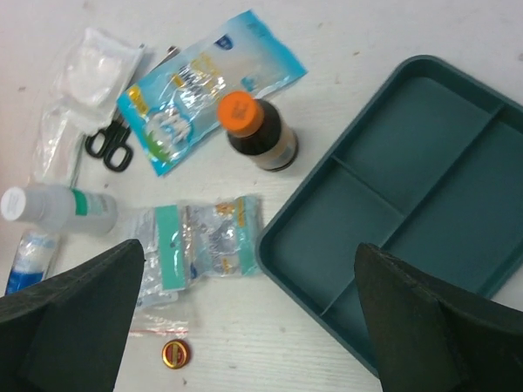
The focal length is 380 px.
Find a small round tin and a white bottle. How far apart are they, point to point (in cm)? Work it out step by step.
Small round tin: pixel (175, 352), depth ≈ 34.4 cm
White bottle: pixel (58, 208), depth ≈ 32.6 cm
Offset across the image ≈ 16.4 cm
Depth offset = 34.4 - 32.6 = 1.8 cm
Straight-line distance = √(offset across the image² + depth offset²) = √(16.4² + 1.8²) = 16.5 cm
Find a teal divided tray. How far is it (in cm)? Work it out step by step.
Position in the image: (446, 185)
Edge pixels: (317, 321), (516, 104)
Size in pixels = √((516 - 317)² + (321 - 104)²) = 294 px
Actual size ≈ 21.4 cm
Depth = focal length × actual size / size in pixels = 380 × 21.4 / 294 = 27.7 cm
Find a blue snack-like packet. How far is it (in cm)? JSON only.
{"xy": [207, 80], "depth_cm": 35.0}
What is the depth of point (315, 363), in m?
0.312
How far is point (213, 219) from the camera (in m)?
0.334
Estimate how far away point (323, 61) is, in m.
0.344
